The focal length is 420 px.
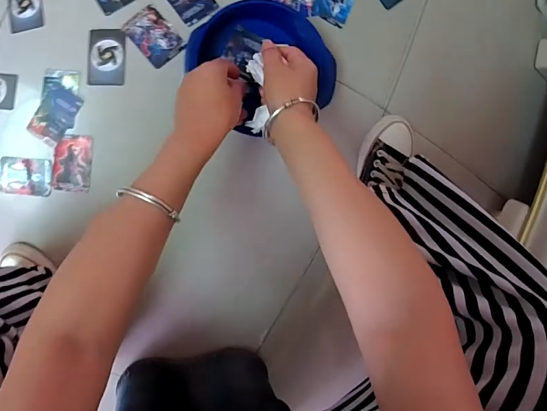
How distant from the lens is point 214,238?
2.054ft

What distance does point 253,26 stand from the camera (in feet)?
1.92

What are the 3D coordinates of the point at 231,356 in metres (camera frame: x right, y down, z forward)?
(-0.060, 0.245, 0.658)

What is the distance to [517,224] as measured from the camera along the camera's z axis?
0.65 m

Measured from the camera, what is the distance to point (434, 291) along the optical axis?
0.29 meters

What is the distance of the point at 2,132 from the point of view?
1.736 feet

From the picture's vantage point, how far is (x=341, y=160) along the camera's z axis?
0.38 meters

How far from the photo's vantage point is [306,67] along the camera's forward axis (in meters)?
0.44

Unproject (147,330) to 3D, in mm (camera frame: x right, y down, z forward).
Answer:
(-192, 196, 620)

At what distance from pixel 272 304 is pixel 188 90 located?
0.41m

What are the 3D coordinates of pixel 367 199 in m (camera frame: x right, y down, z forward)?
(0.079, -0.005, 0.348)

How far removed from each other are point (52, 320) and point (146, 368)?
0.41 m

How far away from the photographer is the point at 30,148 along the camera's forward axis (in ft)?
1.78

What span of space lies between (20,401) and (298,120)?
0.34 meters

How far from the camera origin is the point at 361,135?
66.5cm

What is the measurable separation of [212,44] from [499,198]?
1.954 feet
